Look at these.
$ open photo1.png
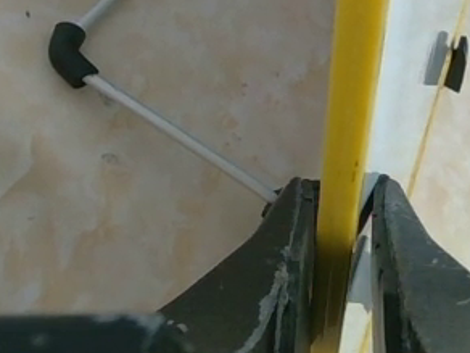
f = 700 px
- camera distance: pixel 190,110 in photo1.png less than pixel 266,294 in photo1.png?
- no
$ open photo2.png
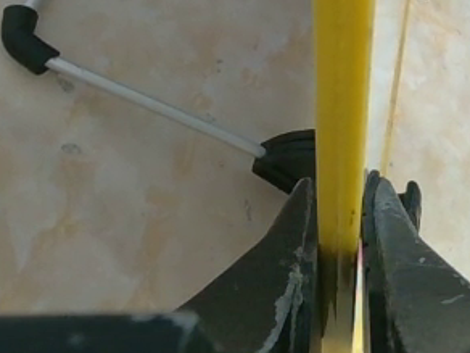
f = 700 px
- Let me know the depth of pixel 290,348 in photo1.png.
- ~86 millimeters
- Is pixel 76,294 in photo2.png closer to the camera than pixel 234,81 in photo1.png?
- yes
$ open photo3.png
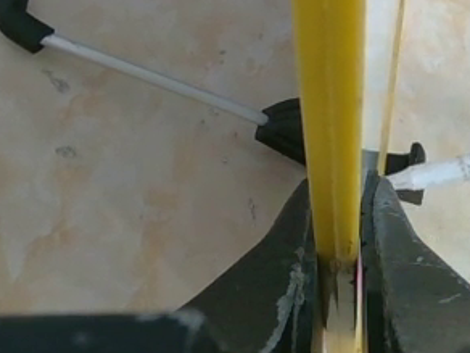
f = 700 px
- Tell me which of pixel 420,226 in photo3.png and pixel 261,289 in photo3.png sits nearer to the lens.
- pixel 261,289 in photo3.png
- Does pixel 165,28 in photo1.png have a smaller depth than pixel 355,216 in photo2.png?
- no
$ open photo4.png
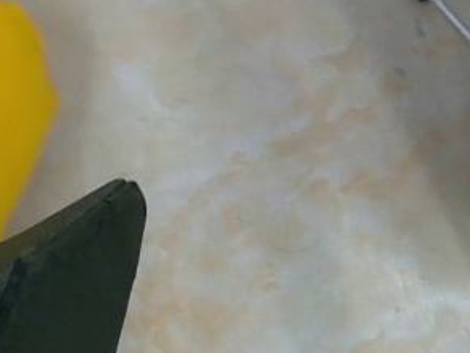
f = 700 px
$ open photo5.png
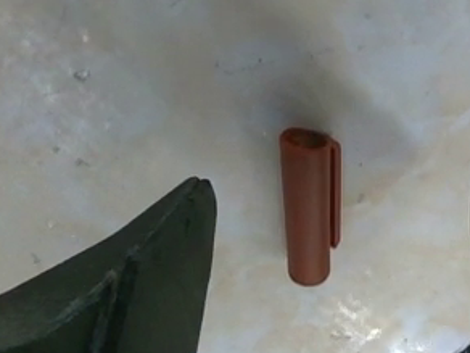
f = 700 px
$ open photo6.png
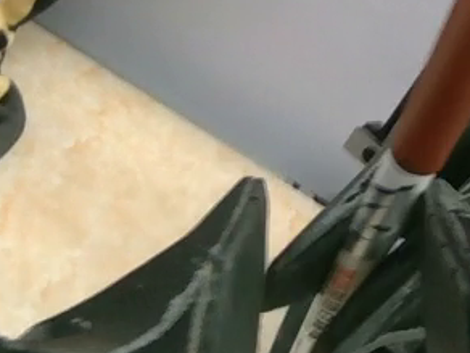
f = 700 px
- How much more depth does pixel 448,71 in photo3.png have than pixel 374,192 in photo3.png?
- ~203 millimeters
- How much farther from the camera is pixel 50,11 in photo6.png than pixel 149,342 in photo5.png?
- 768 millimeters
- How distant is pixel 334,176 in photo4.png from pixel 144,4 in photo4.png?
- ~110 millimeters
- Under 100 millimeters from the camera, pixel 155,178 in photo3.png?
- no
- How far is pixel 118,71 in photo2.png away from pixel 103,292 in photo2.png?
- ~82 millimeters
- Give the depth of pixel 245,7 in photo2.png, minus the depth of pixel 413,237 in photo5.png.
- 127 millimeters
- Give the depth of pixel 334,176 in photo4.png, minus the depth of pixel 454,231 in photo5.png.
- 120 millimeters
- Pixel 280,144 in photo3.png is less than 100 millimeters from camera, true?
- no
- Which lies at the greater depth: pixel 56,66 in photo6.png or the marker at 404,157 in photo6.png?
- pixel 56,66 in photo6.png
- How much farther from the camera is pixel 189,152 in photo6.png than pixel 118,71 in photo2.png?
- 524 millimeters
